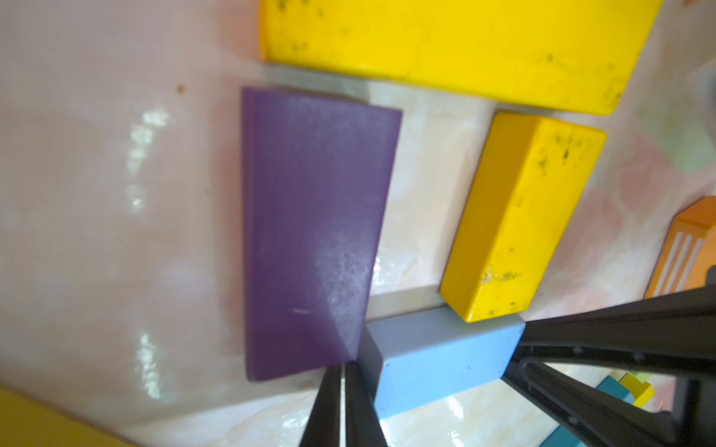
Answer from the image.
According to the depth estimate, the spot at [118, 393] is 0.066 meters from the camera.
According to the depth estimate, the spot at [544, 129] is 0.068 meters from the camera.
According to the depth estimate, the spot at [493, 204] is 0.079 meters from the camera.
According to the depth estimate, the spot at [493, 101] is 0.076 meters from the camera.
